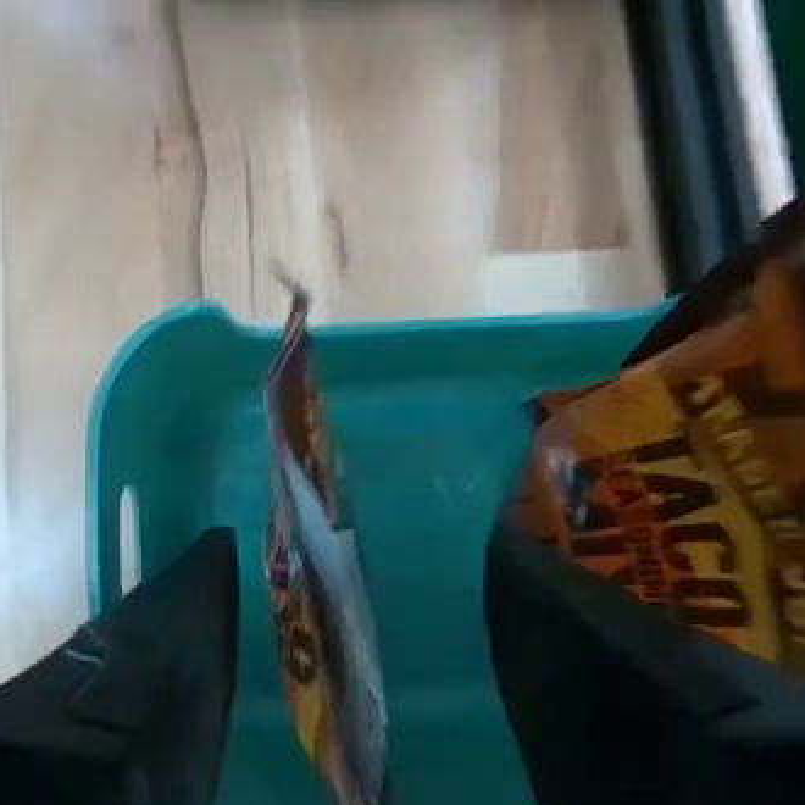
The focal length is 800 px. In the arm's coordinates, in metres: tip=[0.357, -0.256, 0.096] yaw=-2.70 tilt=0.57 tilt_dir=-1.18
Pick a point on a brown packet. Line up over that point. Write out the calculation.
Brown packet: pixel (733, 484)
Going straight down, the gripper lands at: (330, 587)
Gap right in the picture ≈ 0.055 m
Gap up in the picture ≈ 0.014 m
Picture right, in the arm's axes = (cos(yaw), sin(yaw)) = (cos(-2.70), sin(-2.70)) = (-0.904, -0.427)
Picture up, in the arm's axes = (-sin(yaw), cos(yaw)) = (0.427, -0.904)
Move = gap right × picture right + gap up × picture up = 0.055 × (-0.904, -0.427) + 0.014 × (0.427, -0.904) = (-0.044, -0.036) m
Goal = tip + move = (0.357, -0.256) + (-0.044, -0.036) = (0.313, -0.292) m
Length of the move = √((-0.044)² + (-0.036)²) = 0.057 m
Already lined up (within 0.02 m)? 0.057 ≥ 0.02, so no
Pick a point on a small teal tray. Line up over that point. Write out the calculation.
Small teal tray: pixel (430, 386)
Going straight down, the gripper lands at: (330, 587)
Gap right in the picture ≈ 0.026 m
Gap up in the picture ≈ 0.052 m
Picture right, in the arm's axes = (cos(yaw), sin(yaw)) = (cos(-2.70), sin(-2.70)) = (-0.904, -0.427)
Picture up, in the arm's axes = (-sin(yaw), cos(yaw)) = (0.427, -0.904)
Move = gap right × picture right + gap up × picture up = 0.026 × (-0.904, -0.427) + 0.052 × (0.427, -0.904) = (-0.001, -0.058) m
Goal = tip + move = (0.357, -0.256) + (-0.001, -0.058) = (0.356, -0.314) m
Length of the move = √((-0.001)² + (-0.058)²) = 0.058 m
Already lined up (within 0.02 m)? 0.058 ≥ 0.02, so no
